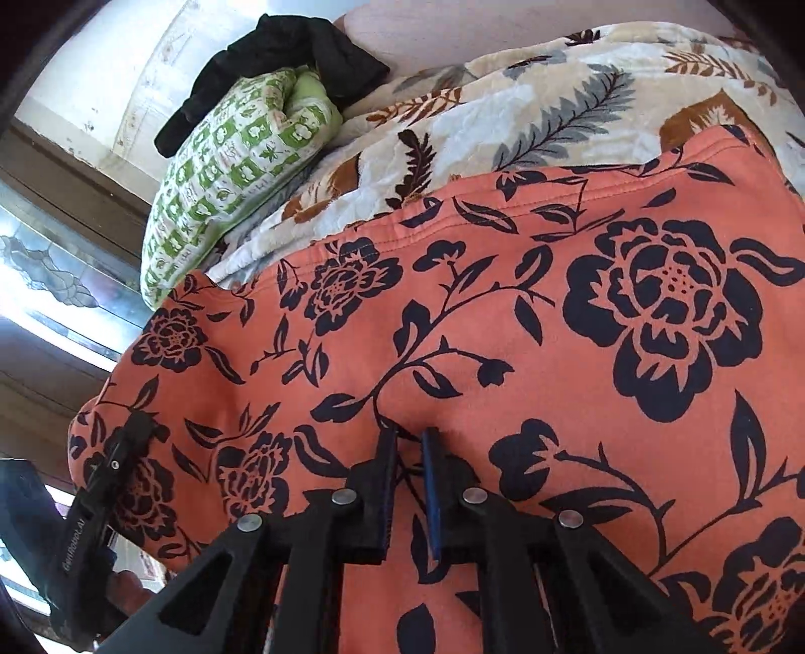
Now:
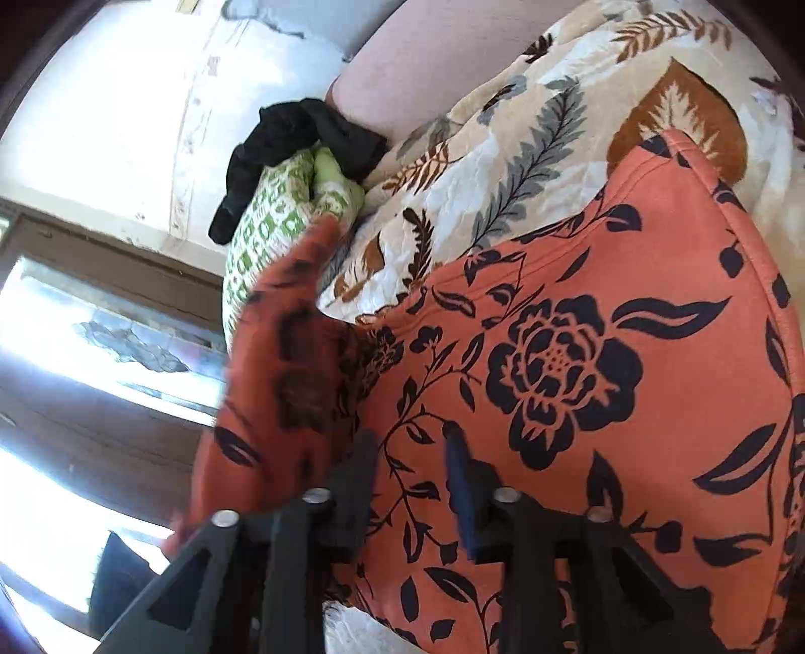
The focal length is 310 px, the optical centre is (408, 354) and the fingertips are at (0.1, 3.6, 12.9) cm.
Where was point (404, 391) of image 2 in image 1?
[405, 319]
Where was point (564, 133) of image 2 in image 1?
[611, 103]
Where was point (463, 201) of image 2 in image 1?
[480, 133]
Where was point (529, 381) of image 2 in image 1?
[640, 303]
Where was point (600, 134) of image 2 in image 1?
[651, 115]
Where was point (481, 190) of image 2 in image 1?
[506, 127]
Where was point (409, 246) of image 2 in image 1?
[398, 168]
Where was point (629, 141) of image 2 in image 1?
[681, 129]
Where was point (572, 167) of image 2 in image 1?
[622, 130]
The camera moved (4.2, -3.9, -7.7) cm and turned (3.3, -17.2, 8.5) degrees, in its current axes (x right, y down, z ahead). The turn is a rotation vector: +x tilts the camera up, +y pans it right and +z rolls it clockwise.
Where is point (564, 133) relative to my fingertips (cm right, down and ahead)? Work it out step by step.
Same point in image 1: (611, 103)
Lens distortion: too large to triangulate
Depth ≈ 18.6 cm
Right of the camera ≈ 13.2 cm
Down from the camera ≈ -18.6 cm
From the fingertips = (right, down, depth) - fingertips = (13.2, -18.6, 18.6) - (0.1, 3.6, 12.9) = (13.1, -22.2, 5.7) cm
Between the fingers? no
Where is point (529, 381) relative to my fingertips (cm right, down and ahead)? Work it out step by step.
Same point in image 1: (640, 303)
Lens distortion: too large to triangulate
Depth ≈ 13.3 cm
Right of the camera ≈ 5.5 cm
Down from the camera ≈ 1.2 cm
From the fingertips = (right, down, depth) - fingertips = (5.5, 1.2, 13.3) - (0.1, 3.6, 12.9) = (5.4, -2.4, 0.4) cm
Between the fingers? no
